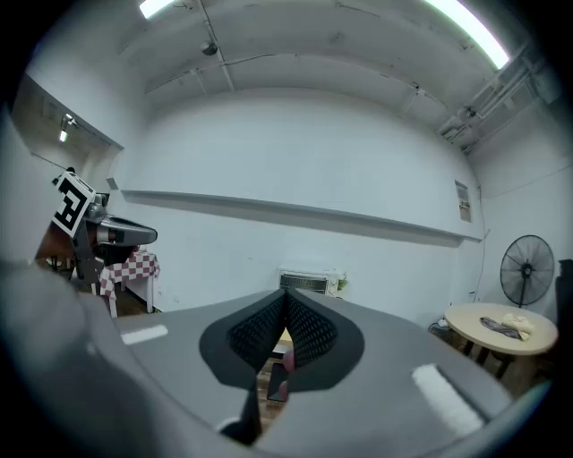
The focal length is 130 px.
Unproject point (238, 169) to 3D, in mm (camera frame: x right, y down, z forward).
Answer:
(-424, -490, 1103)

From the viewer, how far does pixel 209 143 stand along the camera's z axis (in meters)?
1.136

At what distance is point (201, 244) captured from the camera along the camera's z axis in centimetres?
121.5

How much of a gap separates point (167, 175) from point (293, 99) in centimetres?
161.2

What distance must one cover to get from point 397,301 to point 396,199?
102.9cm

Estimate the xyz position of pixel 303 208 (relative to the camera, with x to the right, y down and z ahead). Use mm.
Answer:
(139, -142, 1161)

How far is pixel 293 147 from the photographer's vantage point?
111.3 cm

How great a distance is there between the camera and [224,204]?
4.123ft

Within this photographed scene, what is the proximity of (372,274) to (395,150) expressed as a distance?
4.307ft

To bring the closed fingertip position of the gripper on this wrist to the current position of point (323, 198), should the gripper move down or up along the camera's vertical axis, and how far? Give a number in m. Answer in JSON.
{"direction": "up", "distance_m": 0.271}

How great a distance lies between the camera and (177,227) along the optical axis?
1249 mm

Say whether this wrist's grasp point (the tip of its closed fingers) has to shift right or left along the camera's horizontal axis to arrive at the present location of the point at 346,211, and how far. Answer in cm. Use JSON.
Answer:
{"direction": "right", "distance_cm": 48.4}

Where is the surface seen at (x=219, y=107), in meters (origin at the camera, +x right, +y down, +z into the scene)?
(-0.769, -1.347, 1.164)

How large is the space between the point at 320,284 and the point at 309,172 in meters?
0.875

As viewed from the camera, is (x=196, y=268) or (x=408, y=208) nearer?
(x=408, y=208)

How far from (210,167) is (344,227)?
135.8 cm

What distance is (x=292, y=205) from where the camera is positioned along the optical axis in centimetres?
110.1

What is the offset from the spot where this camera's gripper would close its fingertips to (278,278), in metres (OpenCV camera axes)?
(-0.049, 0.313, 0.783)

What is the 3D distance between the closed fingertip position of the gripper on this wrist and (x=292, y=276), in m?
0.822

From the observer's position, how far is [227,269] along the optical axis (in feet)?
3.855

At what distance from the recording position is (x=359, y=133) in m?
1.138

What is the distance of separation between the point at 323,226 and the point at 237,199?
0.799m

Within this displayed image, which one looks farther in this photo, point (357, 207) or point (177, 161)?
point (177, 161)

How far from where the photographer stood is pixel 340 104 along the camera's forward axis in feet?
3.928

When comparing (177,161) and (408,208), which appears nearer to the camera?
(408,208)
